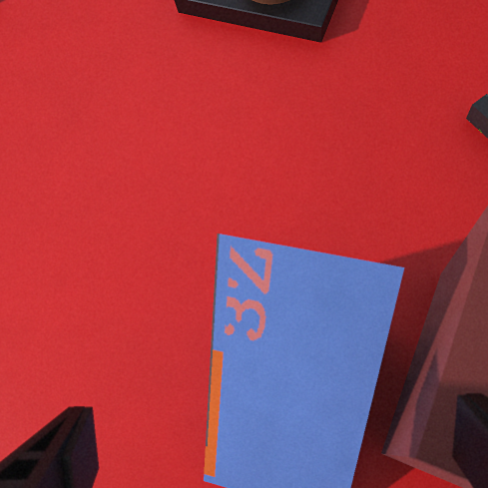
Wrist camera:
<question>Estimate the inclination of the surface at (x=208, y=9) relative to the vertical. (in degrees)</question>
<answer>1 deg</answer>
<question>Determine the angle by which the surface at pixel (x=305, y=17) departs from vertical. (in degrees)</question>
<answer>88 deg</answer>
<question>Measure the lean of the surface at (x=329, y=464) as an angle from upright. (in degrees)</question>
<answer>45 deg</answer>
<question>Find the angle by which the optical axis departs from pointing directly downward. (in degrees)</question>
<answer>21 deg</answer>
